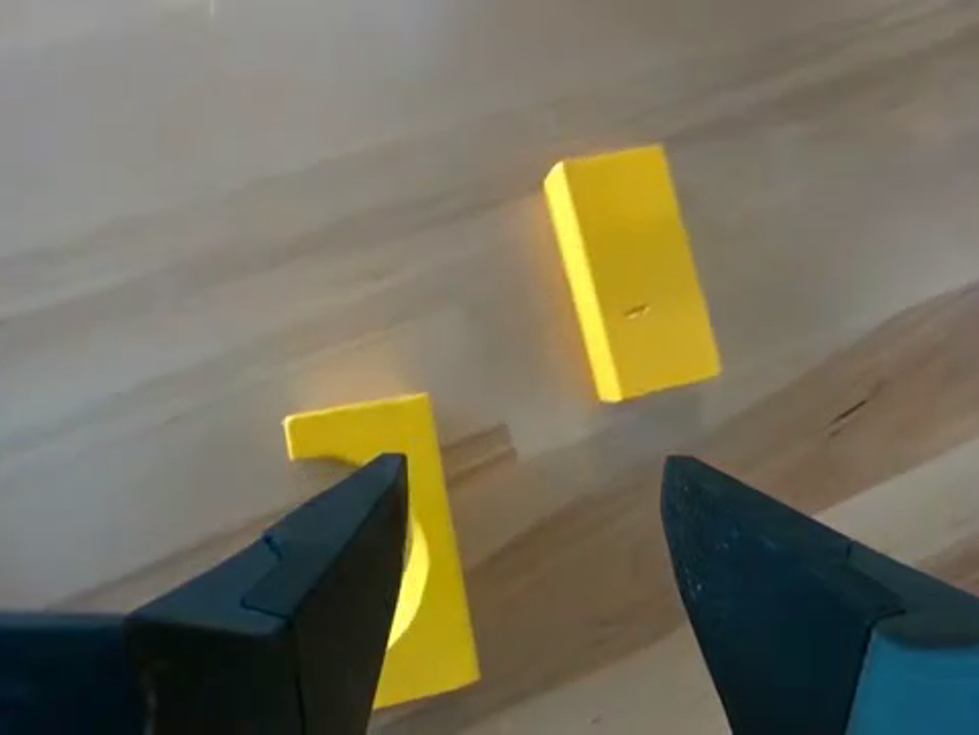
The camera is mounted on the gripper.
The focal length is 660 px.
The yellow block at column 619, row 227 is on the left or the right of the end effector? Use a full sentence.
To reach the yellow block at column 619, row 227, the hand has to go right.
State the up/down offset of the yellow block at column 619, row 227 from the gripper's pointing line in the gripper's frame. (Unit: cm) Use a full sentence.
The TCP, moving up or down in the tool frame to center on the yellow block at column 619, row 227, needs to go 3 cm up.
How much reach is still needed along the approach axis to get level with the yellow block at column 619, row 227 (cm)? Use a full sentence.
Along the tool axis, the yellow block at column 619, row 227 sits beyond the tool tip by 7 cm.
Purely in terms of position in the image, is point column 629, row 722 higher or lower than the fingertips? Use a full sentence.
Point column 629, row 722 is lower in the image.
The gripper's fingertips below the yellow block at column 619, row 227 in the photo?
Yes.
